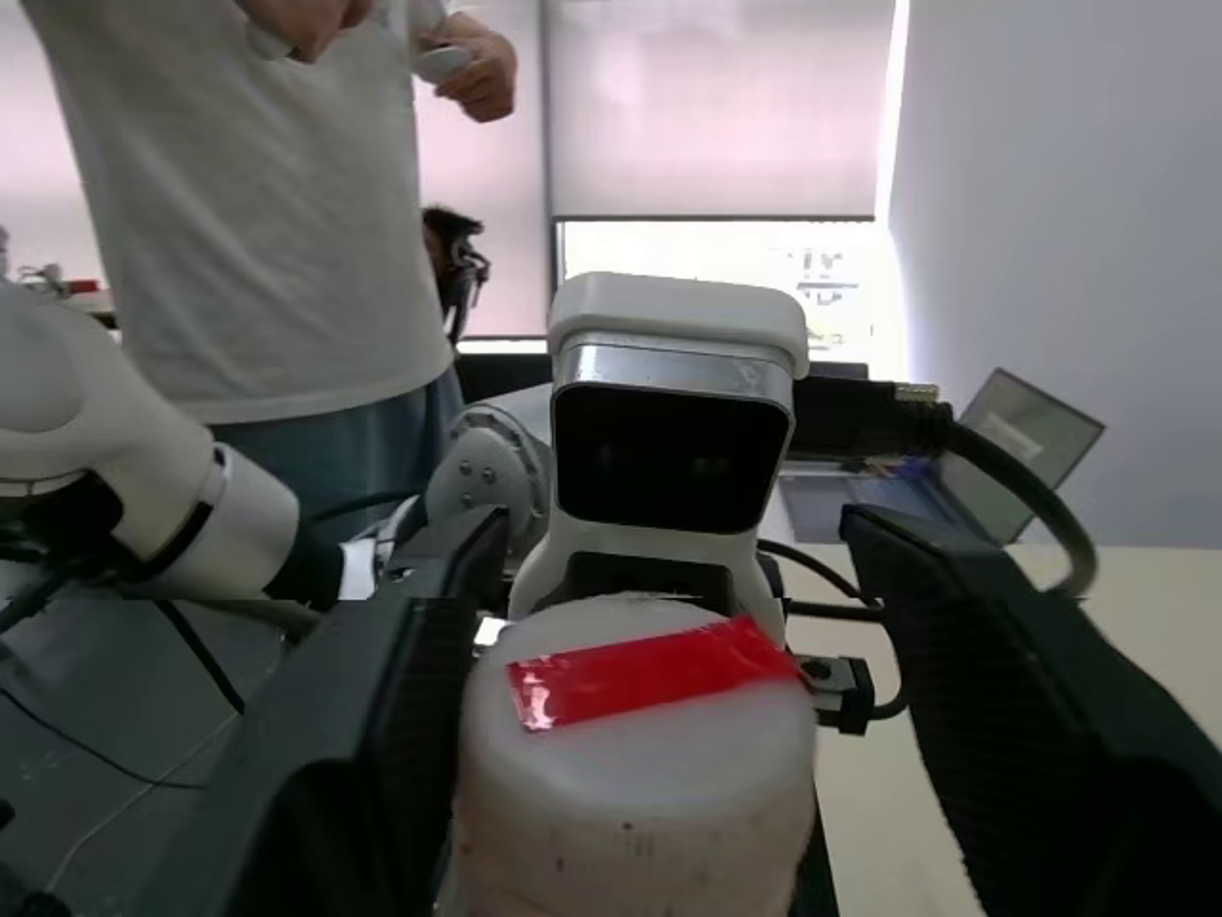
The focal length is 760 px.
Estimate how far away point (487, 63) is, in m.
0.923
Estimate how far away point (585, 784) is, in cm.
7.5
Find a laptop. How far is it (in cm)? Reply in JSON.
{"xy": [995, 419], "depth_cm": 107.8}
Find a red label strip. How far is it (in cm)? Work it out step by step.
Pixel: (596, 682)
Edges: (515, 699), (776, 646)
Apparent span = sqrt((776 - 515)^2 + (699 - 646)^2) = 266 px
Physical span: about 3.2 cm
Distance from the camera = focal length * physical span / apparent span = 760 * 3.2 / 266 = 9.1 cm
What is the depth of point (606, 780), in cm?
7.6
